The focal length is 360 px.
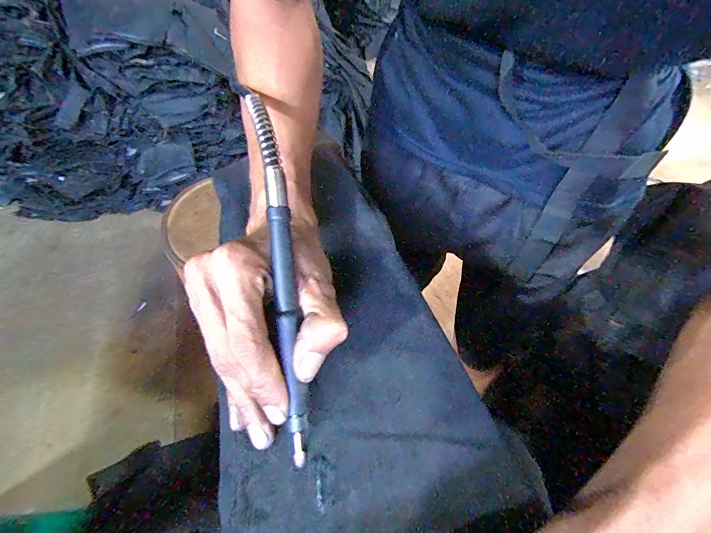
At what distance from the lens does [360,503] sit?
0.637ft

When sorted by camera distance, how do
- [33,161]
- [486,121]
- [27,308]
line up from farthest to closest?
[33,161] → [27,308] → [486,121]

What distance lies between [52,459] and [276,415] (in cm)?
109.6

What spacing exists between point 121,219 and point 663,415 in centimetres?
171.2

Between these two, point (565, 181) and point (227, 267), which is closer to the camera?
point (227, 267)

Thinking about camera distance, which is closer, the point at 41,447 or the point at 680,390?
the point at 680,390

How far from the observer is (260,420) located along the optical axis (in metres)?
0.209

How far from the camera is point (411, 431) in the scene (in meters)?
0.217

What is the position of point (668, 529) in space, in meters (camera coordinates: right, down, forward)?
(0.122, 0.103, 0.139)

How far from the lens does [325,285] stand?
217 mm

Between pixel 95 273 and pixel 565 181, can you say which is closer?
pixel 565 181

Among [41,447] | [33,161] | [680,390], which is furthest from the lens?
[33,161]

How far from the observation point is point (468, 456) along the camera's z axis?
205mm

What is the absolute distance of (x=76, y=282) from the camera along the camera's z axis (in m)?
1.281

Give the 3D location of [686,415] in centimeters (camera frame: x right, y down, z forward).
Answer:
(14.7, 6.6, 15.8)

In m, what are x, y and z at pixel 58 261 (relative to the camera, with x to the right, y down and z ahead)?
(-1.104, -0.018, 1.326)

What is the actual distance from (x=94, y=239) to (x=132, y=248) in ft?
0.499

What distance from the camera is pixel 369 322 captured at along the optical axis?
259 millimetres

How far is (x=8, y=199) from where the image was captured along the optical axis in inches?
55.40

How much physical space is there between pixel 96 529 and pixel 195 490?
0.222 metres

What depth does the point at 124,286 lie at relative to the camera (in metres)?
1.288

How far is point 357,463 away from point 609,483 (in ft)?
0.402

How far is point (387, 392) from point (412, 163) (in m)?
0.320
